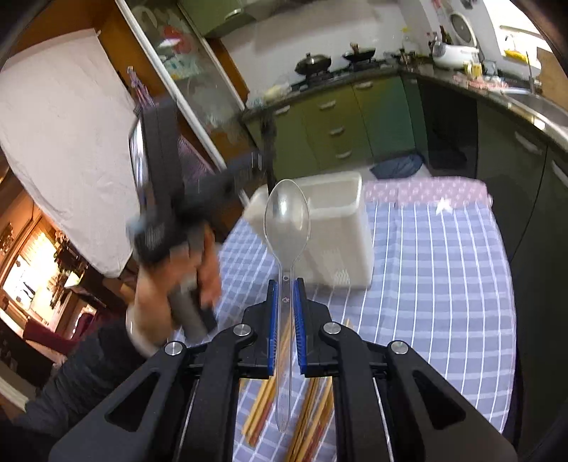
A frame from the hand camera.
If you measured from the camera, would the blue checked tablecloth at (443, 284) or the spot at (427, 128) be closer? Answer: the blue checked tablecloth at (443, 284)
If you measured from the camera, would the spot at (441, 255) or the white utensil caddy at (340, 235) be closer? Answer: the white utensil caddy at (340, 235)
If you measured from the camera, would the spot at (369, 238) or the spot at (364, 72) be closer? Answer: the spot at (369, 238)
If you measured from the camera, would the spot at (365, 328) or the spot at (231, 98) be closer? Answer: the spot at (365, 328)
Along the viewing direction, how far away is the spot at (230, 100)? Answer: approx. 1.497 meters
how far the white utensil caddy at (340, 235) from the spot at (365, 328) Answer: approx. 0.137 meters
Measure the blue checked tablecloth at (443, 284) to the spot at (441, 255), straight line. Answer: approx. 0.052 meters
What's the length of the vector from the spot at (369, 238) to the spot at (364, 72)? Answer: approx. 1.567 meters
